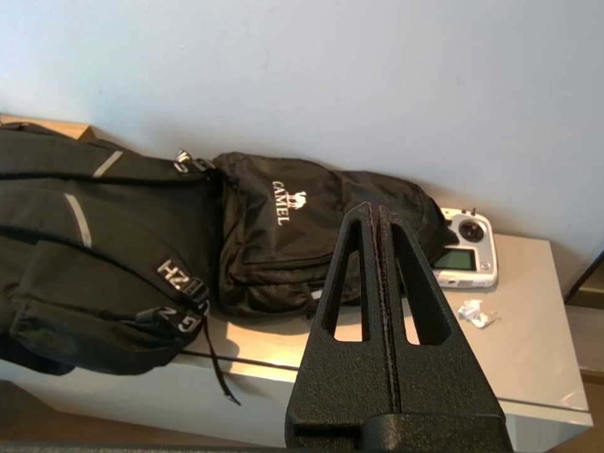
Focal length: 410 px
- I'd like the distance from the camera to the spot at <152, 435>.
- About 1.08 meters.
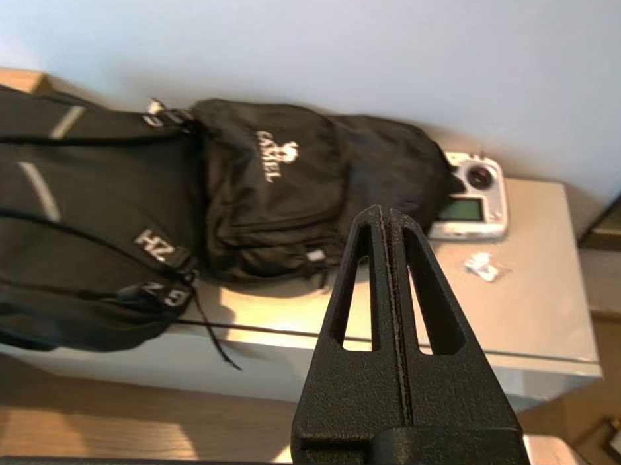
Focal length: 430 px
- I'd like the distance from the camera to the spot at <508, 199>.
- About 0.73 meters.
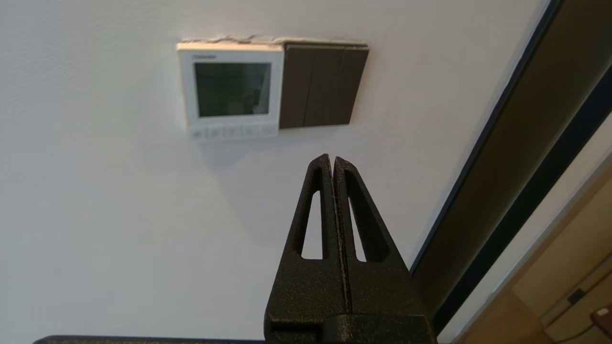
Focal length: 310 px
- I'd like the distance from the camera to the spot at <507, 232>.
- About 0.69 meters.
